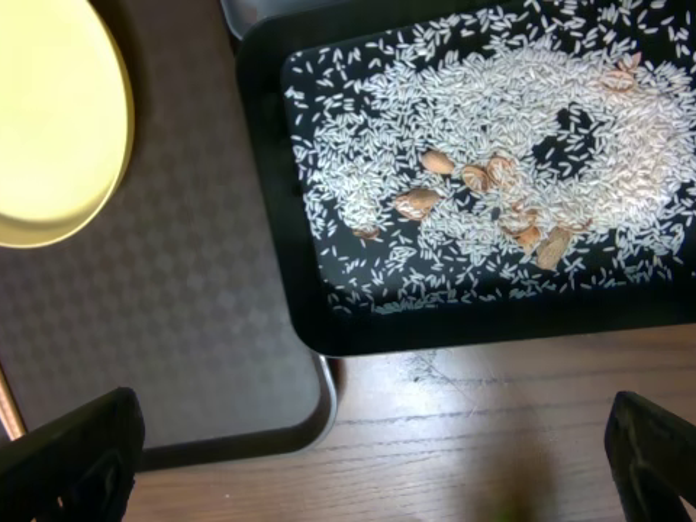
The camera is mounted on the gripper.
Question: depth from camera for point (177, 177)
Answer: 0.310 metres.

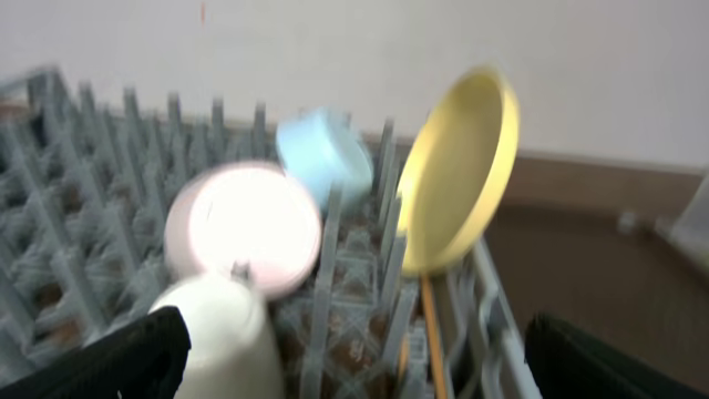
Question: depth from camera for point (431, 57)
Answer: 0.558 metres.

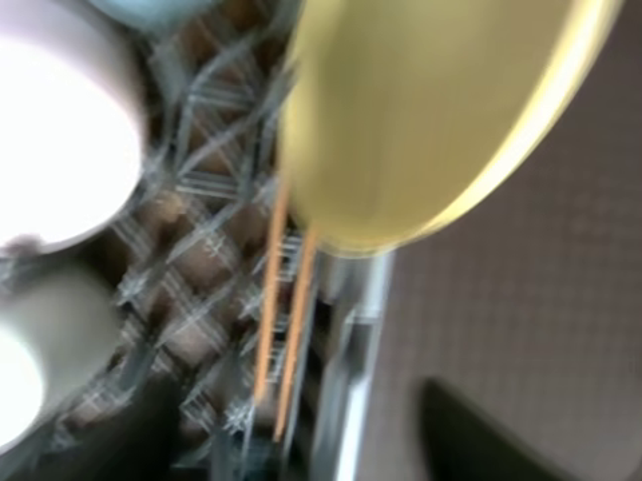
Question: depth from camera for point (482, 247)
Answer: 0.324 metres.

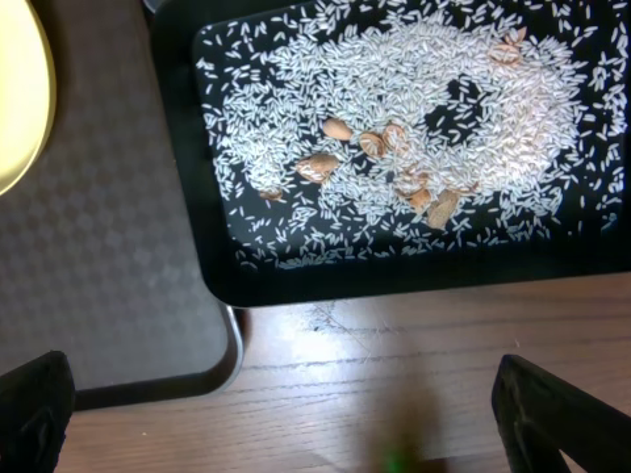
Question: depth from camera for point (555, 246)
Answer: 0.282 metres.

